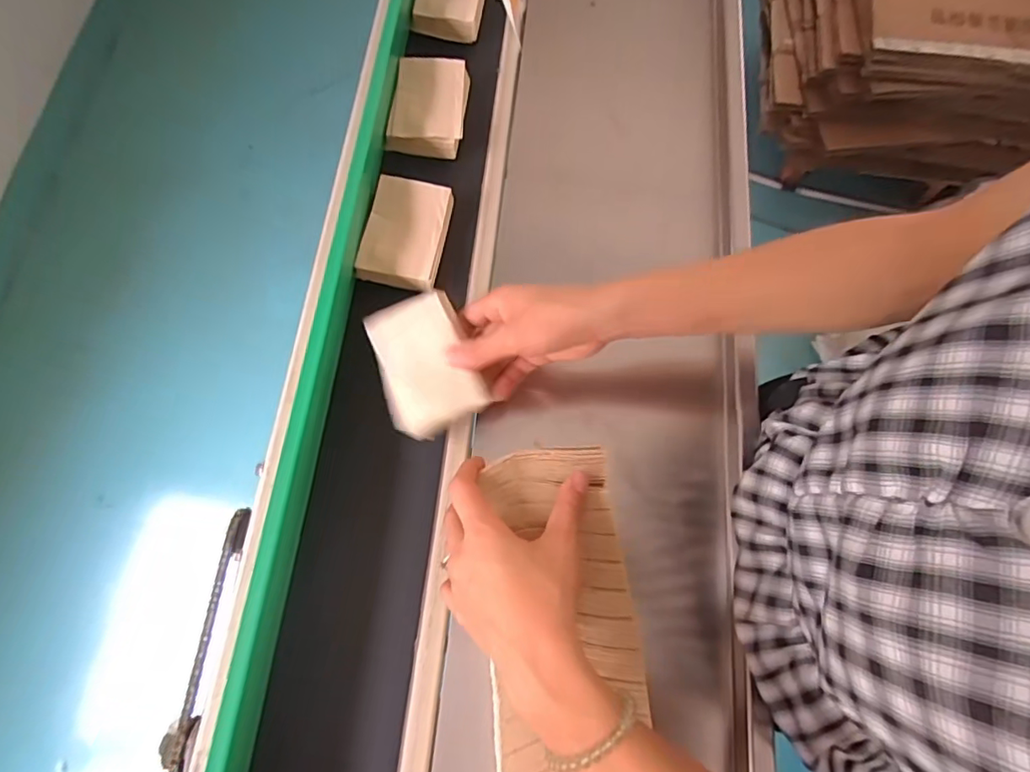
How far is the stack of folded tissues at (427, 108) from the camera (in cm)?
56.1
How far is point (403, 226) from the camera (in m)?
0.49
